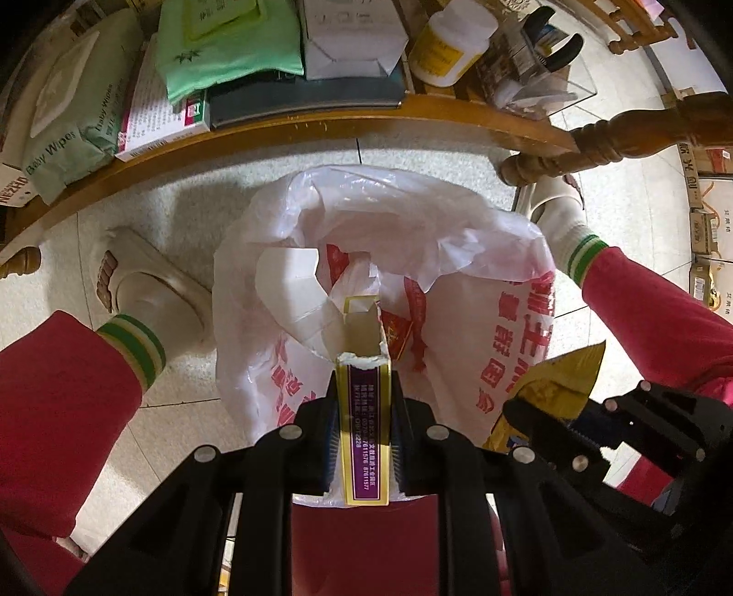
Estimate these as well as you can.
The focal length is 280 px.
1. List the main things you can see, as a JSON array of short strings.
["black grippers", "small torn box", "white plastic bag with red printing", "gold wrapper", "packs of wipes", "white bottle with yellow label", "wooden shelf", "red trousers", "striped socks", "sandals", "tiled floor"]
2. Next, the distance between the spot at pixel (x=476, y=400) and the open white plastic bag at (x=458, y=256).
14.5 centimeters
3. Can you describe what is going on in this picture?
Black gripper jaws hold a small torn box with a purple and yellow side over an open white plastic bag with red printing. Someone in red trousers and light sandals sits with a foot on either side of the bag. A wooden shelf with wipes, boxes and a bottle is behind it, on a pale tiled floor.
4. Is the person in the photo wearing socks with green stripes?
Yes, the socks have green stripes.
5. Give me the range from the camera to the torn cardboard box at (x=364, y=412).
9.5 centimeters
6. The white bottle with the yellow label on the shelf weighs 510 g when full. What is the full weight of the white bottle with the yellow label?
It weighs 510 g when full.
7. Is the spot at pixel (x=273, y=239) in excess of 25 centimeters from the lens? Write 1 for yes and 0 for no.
0
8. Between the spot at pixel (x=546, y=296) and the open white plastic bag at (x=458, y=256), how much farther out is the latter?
4.3 centimeters
